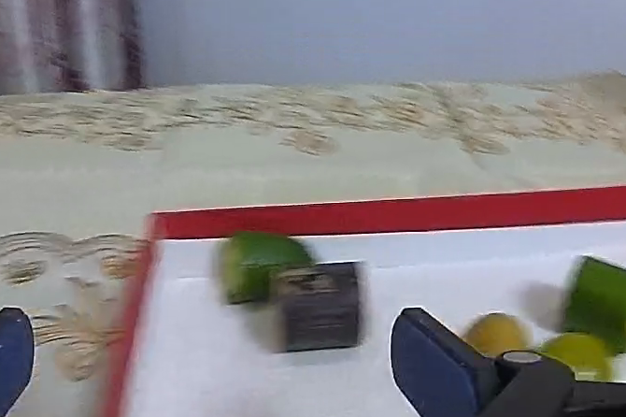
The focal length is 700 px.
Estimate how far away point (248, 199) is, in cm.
39.7
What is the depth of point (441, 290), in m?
0.306
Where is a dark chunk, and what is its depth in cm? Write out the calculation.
Position in the image: (315, 299)
Edge pixels: (313, 264), (320, 348)
Size in pixels = sqrt((320 - 313)^2 + (348 - 264)^2) = 84 px
True size ≈ 3.3 cm
Depth = focal length * true size / size in pixels = 700 * 3.3 / 84 = 27.5 cm
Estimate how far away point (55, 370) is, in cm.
27.3
